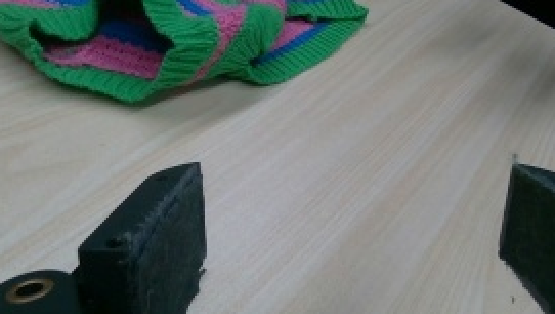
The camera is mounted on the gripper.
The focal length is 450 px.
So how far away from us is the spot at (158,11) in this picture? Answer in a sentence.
The photo places the spot at (158,11) at a depth of 21 centimeters.
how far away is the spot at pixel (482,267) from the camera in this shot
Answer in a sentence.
In camera coordinates, the spot at pixel (482,267) has a depth of 19 centimeters.
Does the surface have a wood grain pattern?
Yes, it has a pale wood grain pattern.
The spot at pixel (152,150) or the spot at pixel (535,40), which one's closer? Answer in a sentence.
Depth-wise, of the spot at pixel (535,40) and the spot at pixel (152,150), the nearer is the spot at pixel (152,150).
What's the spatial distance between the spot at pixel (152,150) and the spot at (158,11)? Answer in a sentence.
The Euclidean distance from the spot at pixel (152,150) to the spot at (158,11) measures 6 centimeters.
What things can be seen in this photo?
A striped knitted item, a pale wood-grain surface and two dark gripper fingers.
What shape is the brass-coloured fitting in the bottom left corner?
It is a round ring with a hole in the middle.
